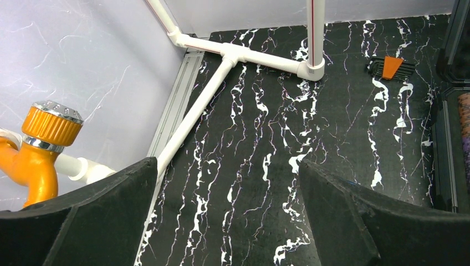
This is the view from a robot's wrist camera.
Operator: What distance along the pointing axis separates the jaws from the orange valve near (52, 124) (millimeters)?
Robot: Approx. 42 mm.
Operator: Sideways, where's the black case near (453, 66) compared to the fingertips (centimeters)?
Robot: Right by 34 cm.
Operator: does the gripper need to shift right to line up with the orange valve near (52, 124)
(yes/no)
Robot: No.
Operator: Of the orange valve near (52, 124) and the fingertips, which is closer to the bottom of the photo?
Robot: The fingertips.
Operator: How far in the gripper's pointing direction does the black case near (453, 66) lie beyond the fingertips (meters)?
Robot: Approx. 0.22 m.
